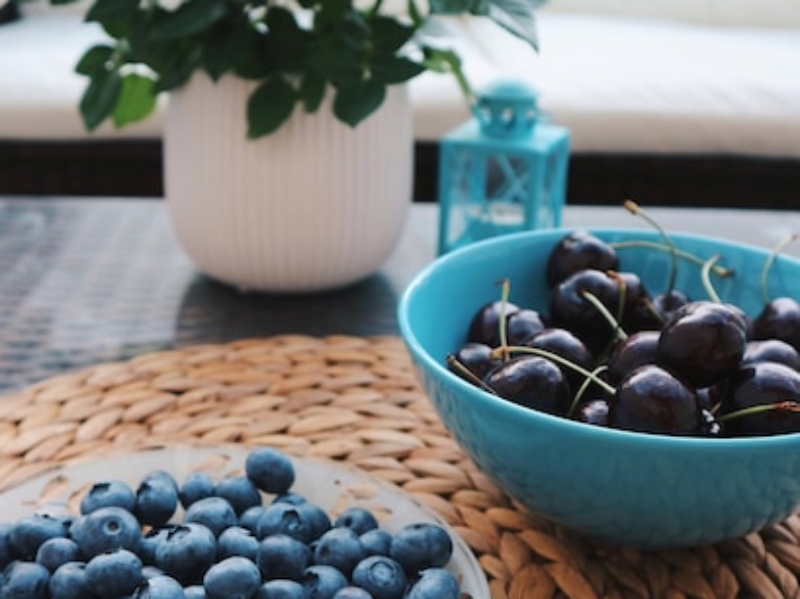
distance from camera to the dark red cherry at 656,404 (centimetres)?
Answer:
About 49.6 cm from the camera.
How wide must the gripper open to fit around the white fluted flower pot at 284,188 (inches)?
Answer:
It measures about 4.2 in.
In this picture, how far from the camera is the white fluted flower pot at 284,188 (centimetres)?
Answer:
Somewhere near 73.3 cm.
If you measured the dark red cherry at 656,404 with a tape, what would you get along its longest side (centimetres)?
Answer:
Best guess, 2.7 cm.
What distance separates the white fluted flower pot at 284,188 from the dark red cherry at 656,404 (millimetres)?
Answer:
About 275 mm.
